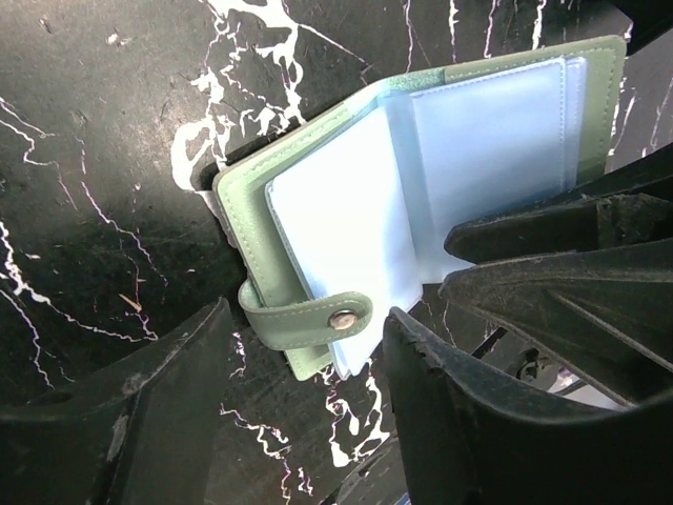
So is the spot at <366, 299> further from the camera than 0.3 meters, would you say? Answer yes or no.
No
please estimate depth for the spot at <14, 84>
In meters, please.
Approximately 0.101 meters
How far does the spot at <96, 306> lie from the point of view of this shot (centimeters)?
Approximately 13.1 centimeters
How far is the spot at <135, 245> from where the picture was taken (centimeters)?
Approximately 13.3 centimeters
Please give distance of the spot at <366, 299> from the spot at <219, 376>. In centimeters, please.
Approximately 5.2 centimeters
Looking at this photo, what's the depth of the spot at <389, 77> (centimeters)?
Approximately 17.2 centimeters
